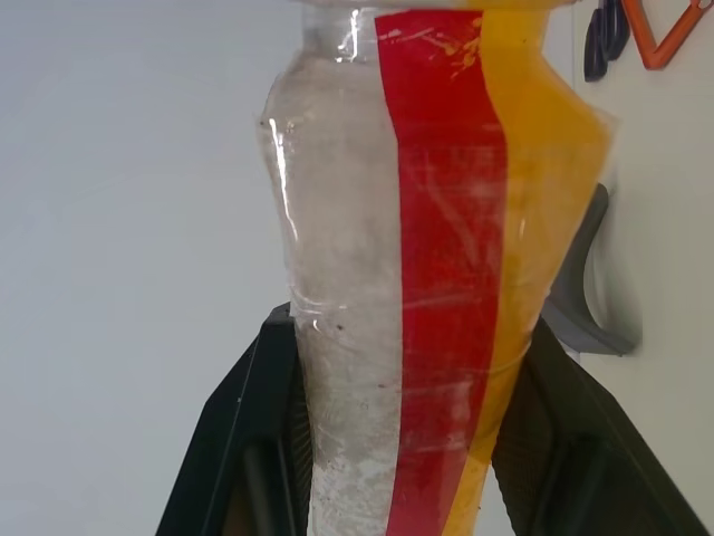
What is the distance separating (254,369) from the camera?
68 mm

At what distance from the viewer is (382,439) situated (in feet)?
0.232

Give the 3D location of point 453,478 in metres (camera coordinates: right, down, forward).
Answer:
(0.017, 0.036, 0.076)

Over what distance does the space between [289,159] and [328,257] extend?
0.048 feet

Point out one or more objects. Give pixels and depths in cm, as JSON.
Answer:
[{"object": "red label strip", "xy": [442, 269], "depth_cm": 5.8}]

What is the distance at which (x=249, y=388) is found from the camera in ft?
0.214

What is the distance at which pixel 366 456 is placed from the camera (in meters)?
0.073

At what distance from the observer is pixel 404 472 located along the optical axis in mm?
74

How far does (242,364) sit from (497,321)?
1.55 inches

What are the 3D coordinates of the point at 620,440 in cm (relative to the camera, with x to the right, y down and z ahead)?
(3.8, 2.4, 6.2)

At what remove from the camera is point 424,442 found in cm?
7.0

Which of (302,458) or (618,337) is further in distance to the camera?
(618,337)

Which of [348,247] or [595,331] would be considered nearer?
[348,247]

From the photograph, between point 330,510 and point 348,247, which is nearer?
point 348,247

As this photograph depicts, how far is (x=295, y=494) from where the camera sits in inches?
2.63

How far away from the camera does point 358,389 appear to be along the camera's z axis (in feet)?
0.222

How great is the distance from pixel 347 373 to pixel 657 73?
0.438 metres

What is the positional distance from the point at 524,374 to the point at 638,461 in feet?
0.062
